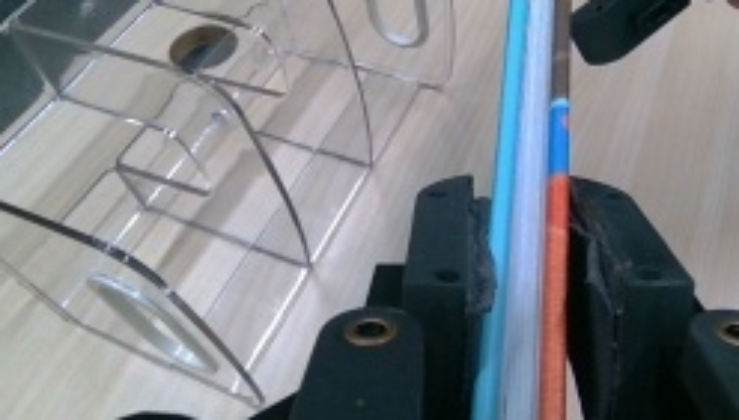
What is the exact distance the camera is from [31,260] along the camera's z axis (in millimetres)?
345

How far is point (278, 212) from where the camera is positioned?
0.407 meters

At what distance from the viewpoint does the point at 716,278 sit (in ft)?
1.112

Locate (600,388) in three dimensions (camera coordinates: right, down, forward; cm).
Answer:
(2.9, 2.3, 7.9)

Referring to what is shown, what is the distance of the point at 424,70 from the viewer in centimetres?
44.7

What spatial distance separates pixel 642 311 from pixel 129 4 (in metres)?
0.355

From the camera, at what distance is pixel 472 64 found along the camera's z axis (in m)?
0.458

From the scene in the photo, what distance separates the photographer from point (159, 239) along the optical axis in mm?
409

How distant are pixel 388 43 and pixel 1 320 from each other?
279mm

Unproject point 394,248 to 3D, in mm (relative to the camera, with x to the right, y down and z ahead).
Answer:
(16, 23, 381)

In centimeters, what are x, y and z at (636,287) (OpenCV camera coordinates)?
(3.1, 0.9, 7.2)

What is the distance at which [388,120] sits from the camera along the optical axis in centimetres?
43.8

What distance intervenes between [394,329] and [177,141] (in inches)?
15.85

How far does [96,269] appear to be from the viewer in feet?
0.816

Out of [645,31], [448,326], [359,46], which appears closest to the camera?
[448,326]

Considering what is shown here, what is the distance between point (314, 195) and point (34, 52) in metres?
0.163

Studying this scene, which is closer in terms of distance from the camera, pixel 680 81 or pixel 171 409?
pixel 171 409

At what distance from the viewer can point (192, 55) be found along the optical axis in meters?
0.504

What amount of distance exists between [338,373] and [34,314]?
37.5 cm

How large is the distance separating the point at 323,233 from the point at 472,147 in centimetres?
11.1

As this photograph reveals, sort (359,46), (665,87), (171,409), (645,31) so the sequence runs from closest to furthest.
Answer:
(645,31)
(171,409)
(665,87)
(359,46)

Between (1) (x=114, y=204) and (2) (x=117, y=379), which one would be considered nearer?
(2) (x=117, y=379)

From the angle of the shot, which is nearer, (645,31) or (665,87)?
(645,31)
